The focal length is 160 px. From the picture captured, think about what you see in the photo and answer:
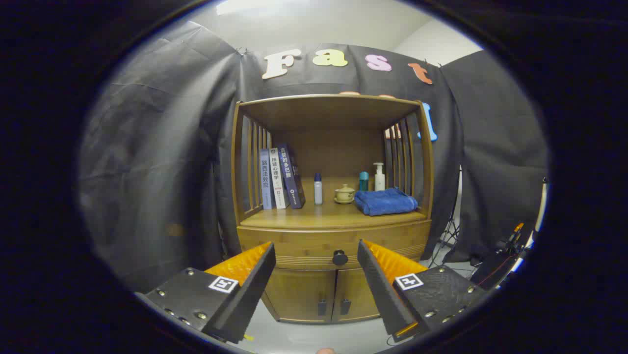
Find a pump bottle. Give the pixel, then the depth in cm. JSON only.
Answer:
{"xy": [379, 177], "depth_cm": 63.8}

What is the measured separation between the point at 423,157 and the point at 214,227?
0.99 meters

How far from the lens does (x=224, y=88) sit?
0.66 metres

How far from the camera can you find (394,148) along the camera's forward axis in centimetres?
62.2

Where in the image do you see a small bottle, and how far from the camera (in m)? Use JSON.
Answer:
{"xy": [318, 189], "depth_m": 0.641}

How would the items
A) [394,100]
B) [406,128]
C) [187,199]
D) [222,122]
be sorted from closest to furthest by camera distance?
[394,100], [406,128], [187,199], [222,122]

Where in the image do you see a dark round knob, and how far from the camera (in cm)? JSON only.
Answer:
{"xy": [339, 257], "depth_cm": 33.5}

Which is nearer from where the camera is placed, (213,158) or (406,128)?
(406,128)

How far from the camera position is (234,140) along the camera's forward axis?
37.3 centimetres

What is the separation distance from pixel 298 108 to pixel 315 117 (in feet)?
0.33

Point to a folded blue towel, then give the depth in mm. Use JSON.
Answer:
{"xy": [385, 201], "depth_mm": 444}

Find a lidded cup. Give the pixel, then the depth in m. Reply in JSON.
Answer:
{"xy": [344, 193], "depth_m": 0.623}

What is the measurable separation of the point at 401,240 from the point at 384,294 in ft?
1.22

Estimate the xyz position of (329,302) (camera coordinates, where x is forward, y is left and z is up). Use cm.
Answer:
(39.7, -4.3, -45.8)

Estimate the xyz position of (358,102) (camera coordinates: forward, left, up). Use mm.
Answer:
(401, -121, 269)

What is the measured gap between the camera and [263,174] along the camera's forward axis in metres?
0.57

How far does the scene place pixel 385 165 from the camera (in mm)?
696

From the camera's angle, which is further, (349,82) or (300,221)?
(349,82)

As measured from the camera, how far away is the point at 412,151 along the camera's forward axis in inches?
18.58

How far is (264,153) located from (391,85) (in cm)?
85.8

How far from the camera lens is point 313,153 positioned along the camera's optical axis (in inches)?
28.58

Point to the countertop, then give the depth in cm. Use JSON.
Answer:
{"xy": [324, 214], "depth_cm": 50.1}

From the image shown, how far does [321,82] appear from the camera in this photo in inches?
28.90
